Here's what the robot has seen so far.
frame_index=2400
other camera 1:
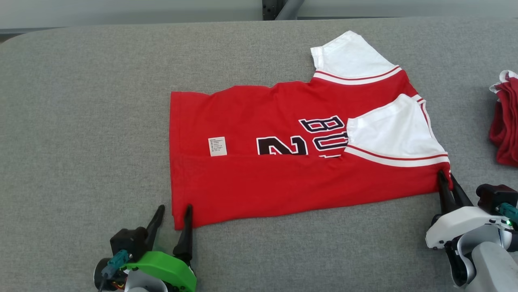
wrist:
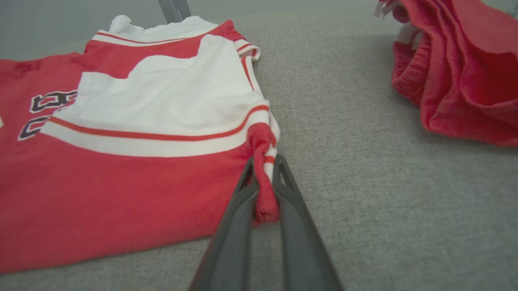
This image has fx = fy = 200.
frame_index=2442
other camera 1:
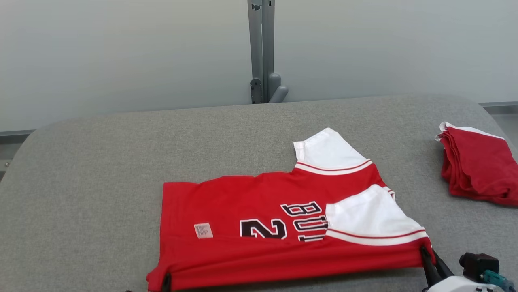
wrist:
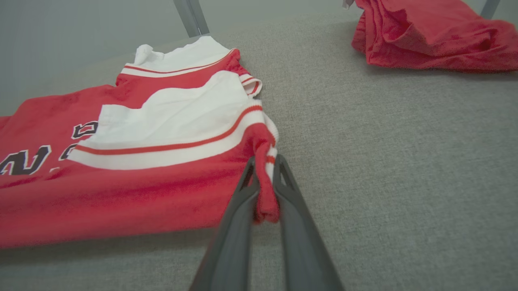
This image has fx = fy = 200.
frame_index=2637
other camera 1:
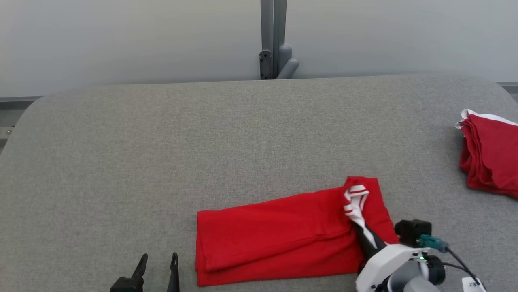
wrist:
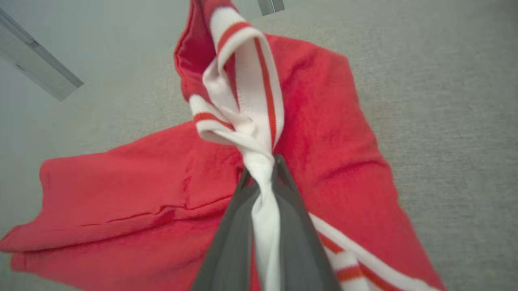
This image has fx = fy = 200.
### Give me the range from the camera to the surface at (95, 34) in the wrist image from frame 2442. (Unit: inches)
25.6 inches.

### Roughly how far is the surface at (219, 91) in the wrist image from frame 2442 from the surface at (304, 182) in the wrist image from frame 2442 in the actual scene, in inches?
4.8 inches.

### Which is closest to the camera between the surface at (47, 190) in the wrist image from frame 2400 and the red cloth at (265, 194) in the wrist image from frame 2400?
The red cloth at (265, 194) in the wrist image from frame 2400.

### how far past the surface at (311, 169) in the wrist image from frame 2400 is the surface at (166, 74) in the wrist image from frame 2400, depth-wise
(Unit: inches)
1.9 inches.

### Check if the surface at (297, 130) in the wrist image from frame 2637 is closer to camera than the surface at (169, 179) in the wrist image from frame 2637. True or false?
True.

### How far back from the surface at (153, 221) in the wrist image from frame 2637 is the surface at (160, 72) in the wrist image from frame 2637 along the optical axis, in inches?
7.0 inches.

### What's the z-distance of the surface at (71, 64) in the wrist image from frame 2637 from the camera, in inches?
35.2 inches.

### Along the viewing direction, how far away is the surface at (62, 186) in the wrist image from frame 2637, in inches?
7.4 inches.

